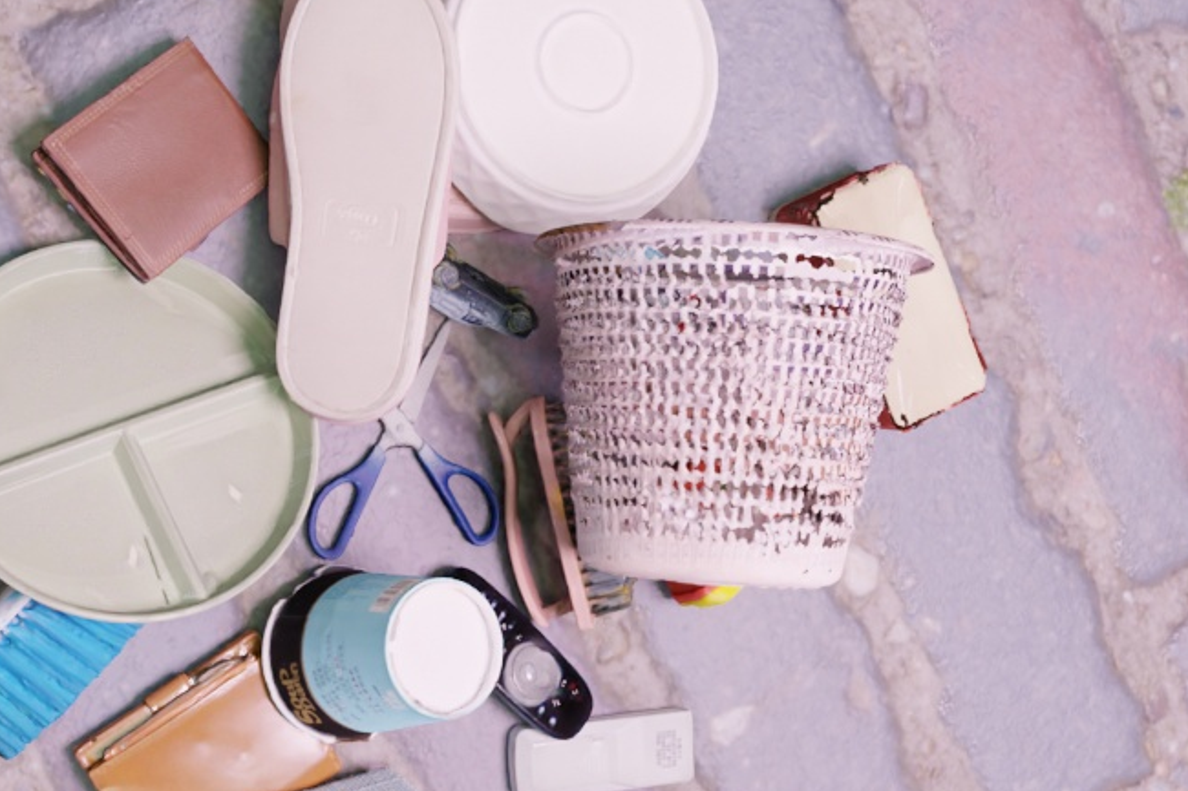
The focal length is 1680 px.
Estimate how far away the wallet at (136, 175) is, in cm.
97.9
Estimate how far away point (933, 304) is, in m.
1.074
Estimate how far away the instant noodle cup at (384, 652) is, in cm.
97.8
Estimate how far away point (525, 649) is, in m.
1.050
